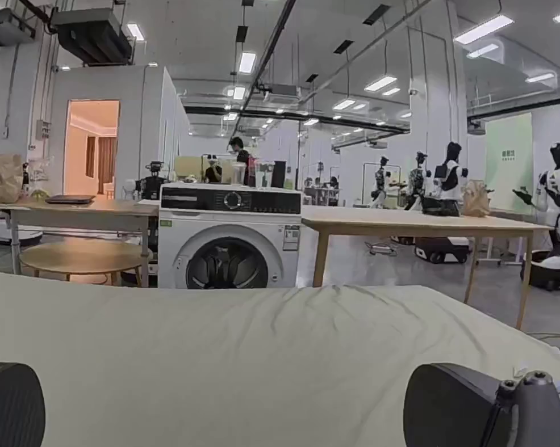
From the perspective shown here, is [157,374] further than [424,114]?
No

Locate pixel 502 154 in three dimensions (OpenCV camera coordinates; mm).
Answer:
(3483, -990, 4236)

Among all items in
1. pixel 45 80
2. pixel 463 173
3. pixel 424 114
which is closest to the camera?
pixel 463 173

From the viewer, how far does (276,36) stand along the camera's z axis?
5.498 metres

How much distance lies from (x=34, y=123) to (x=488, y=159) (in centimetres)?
797.0

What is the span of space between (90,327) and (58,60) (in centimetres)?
718.7

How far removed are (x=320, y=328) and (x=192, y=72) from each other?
9.123 metres

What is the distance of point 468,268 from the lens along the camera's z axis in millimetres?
3690

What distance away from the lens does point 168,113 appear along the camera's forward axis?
257.80 inches

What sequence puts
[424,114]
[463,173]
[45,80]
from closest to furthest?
[463,173] → [45,80] → [424,114]

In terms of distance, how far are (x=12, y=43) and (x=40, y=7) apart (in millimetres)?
1016

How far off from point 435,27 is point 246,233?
23.310 ft

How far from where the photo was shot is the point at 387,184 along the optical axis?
6485 millimetres

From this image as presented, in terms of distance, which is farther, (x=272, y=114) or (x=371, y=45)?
(x=272, y=114)

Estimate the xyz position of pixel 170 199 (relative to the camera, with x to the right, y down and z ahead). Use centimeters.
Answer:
(-43.3, -9.3, 122.2)

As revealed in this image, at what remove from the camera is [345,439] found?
0.345 metres

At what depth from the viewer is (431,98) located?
590.4cm

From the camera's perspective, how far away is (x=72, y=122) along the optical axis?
566.8 centimetres

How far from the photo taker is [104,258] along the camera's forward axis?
5.025 ft

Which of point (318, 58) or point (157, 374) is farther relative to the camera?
point (318, 58)

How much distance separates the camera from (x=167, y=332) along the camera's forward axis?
58.9 centimetres

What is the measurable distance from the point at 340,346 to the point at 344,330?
7.6 cm

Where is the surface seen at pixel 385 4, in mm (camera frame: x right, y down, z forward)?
(2684, -5001, 6244)
